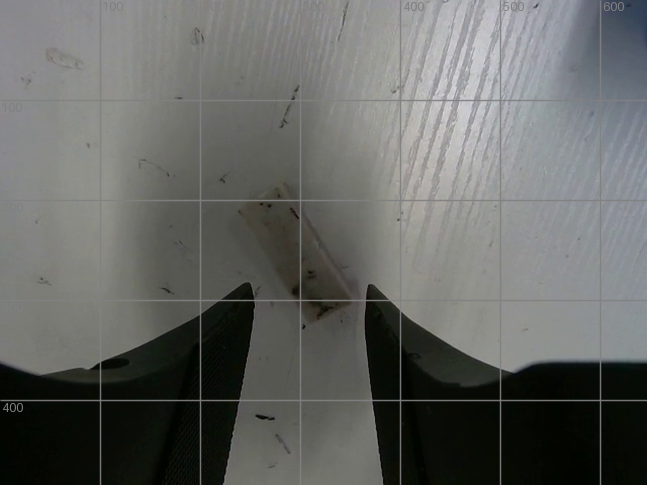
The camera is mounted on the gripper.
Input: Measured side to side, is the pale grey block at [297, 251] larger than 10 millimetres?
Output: yes
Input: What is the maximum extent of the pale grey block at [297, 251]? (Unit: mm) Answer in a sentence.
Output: My estimate is 52 millimetres.
